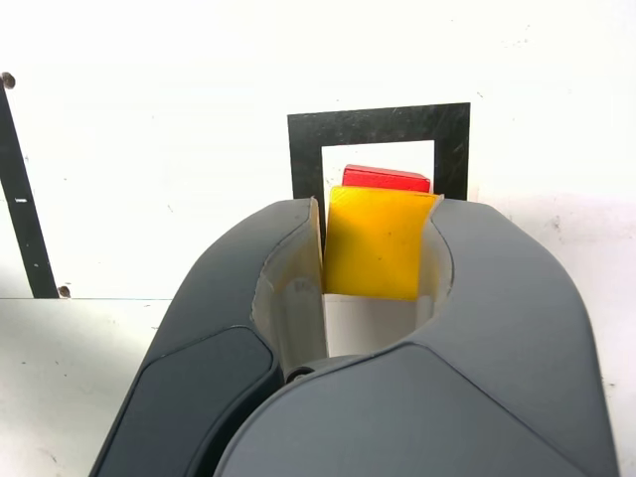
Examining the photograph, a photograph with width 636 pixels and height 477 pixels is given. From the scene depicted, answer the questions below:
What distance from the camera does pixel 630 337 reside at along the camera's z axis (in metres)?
0.222

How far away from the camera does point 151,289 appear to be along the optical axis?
253mm

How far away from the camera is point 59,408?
29.0 centimetres

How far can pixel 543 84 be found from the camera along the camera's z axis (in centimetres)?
19.5

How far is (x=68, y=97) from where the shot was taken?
22.7 cm

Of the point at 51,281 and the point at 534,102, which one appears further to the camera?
the point at 51,281

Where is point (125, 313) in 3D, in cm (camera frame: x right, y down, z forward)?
(-12.8, 5.0, 26.1)

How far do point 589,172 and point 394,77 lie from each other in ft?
0.376

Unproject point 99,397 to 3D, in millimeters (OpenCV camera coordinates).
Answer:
(-158, 116, 282)

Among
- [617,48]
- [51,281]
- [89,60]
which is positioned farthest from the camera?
[51,281]

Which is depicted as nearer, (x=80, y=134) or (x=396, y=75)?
(x=396, y=75)

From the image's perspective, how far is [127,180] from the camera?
0.235 m

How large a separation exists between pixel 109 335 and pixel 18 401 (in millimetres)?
106

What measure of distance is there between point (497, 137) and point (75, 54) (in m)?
0.240

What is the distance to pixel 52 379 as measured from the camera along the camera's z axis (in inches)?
11.17

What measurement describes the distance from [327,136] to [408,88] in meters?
0.049

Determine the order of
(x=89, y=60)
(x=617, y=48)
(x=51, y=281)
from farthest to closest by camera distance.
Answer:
(x=51, y=281)
(x=89, y=60)
(x=617, y=48)

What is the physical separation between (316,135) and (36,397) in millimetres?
286

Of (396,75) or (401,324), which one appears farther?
(401,324)

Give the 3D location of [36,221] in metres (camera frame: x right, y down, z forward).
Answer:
(-0.182, -0.012, 0.251)

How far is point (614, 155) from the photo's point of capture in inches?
7.83

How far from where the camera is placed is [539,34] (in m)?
0.189

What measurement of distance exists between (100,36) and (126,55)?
0.017m
